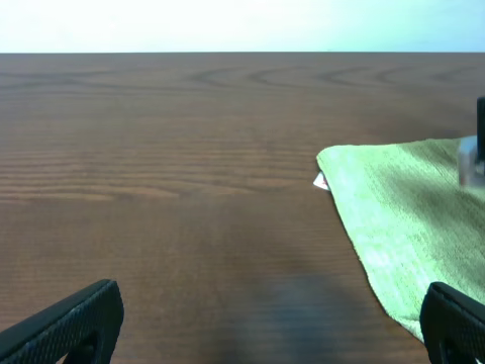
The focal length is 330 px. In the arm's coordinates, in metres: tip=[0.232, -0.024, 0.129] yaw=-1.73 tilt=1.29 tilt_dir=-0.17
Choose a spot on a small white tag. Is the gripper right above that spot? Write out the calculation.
Small white tag: at (319, 182)
Going straight down, the gripper lands: below the picture
Error right in the picture ~ 0.058 m
Error up in the picture ~ 0.206 m
Picture right, in the arm's axes = (cos(yaw), sin(yaw)) = (cos(-1.73), sin(-1.73)) = (-0.159, -0.987)
Picture up, in the arm's axes = (-sin(yaw), cos(yaw)) = (0.987, -0.159)
Move = error right * picture right + error up * picture up = 0.058 * (-0.159, -0.987) + 0.206 * (0.987, -0.159) = (0.194, -0.090) m
New position = tip + move = (0.232, -0.024) + (0.194, -0.090) = (0.426, -0.114) m
Distance to move = sqrt(0.194**2 + (-0.090)**2) = 0.214 m
Lined up (within 0.02 m)? 0.214 >= 0.02, so no
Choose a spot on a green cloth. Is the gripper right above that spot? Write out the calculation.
Green cloth: at (433, 231)
Going straight down, the gripper lands: below the picture
Error right in the picture ~ 0.158 m
Error up in the picture ~ 0.146 m
Picture right, in the arm's axes = (cos(yaw), sin(yaw)) = (cos(-1.73), sin(-1.73)) = (-0.159, -0.987)
Picture up, in the arm's axes = (-sin(yaw), cos(yaw)) = (0.987, -0.159)
Move = error right * picture right + error up * picture up = 0.158 * (-0.159, -0.987) + 0.146 * (0.987, -0.159) = (0.119, -0.179) m
New position = tip + move = (0.232, -0.024) + (0.119, -0.179) = (0.351, -0.203) m
Distance to move = sqrt(0.119**2 + (-0.179)**2) = 0.215 m
Lined up (within 0.02 m)? 0.215 >= 0.02, so no
